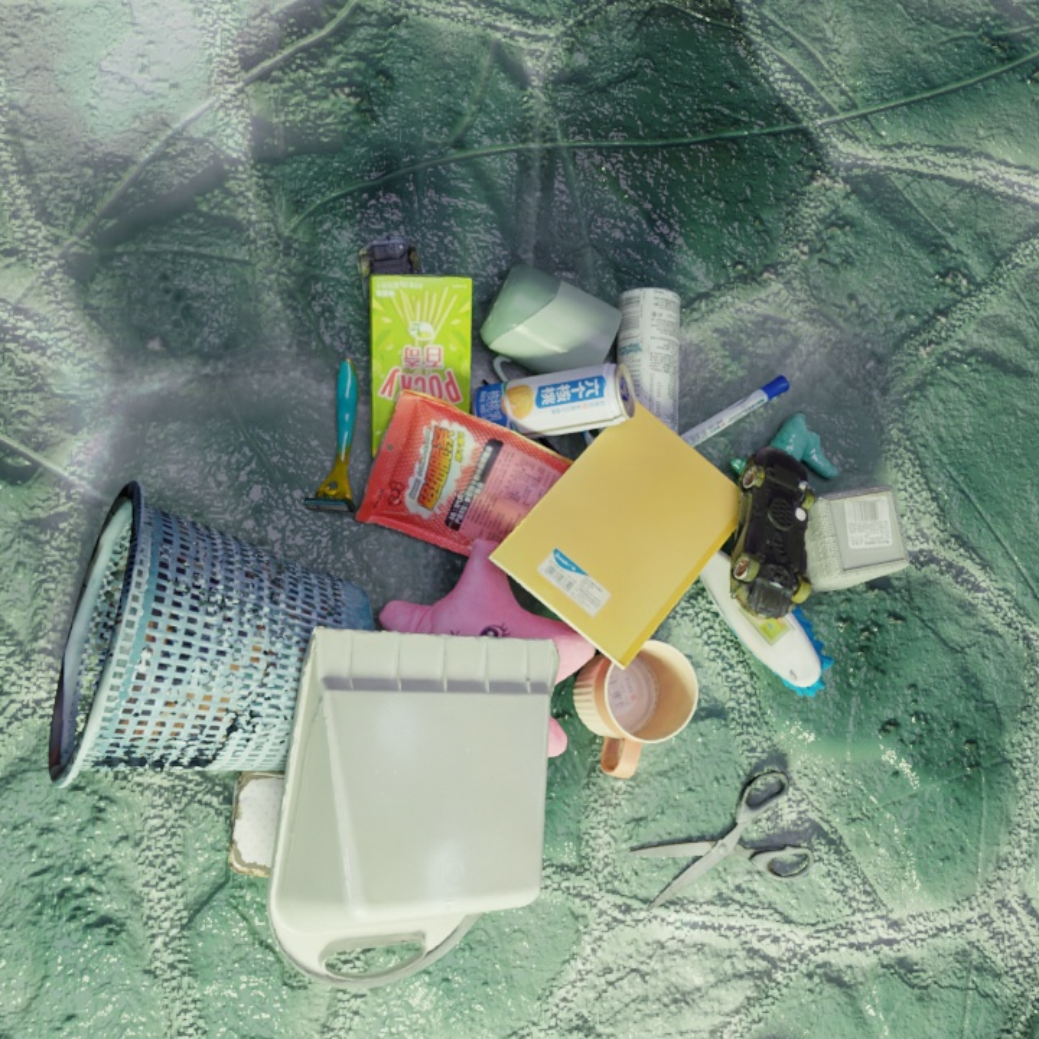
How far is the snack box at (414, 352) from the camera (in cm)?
113.7
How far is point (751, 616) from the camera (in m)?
1.15
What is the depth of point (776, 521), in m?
1.12
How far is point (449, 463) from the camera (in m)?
1.10
